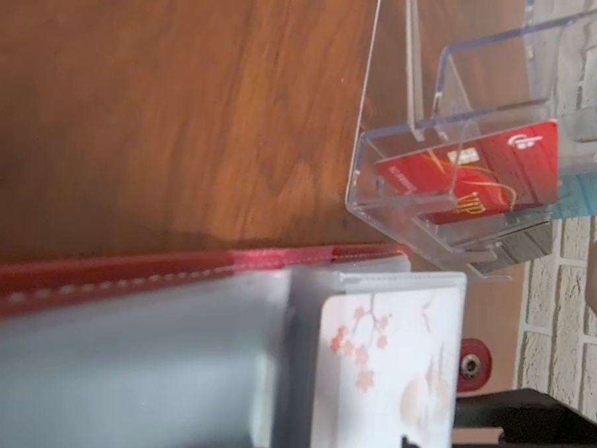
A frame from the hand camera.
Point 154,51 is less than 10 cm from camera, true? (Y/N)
Y
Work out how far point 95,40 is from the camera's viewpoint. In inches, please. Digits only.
2.5
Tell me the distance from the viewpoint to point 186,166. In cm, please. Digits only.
7.8
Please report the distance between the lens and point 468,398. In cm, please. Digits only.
18.0
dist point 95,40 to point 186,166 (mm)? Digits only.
23
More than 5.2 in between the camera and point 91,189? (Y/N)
N
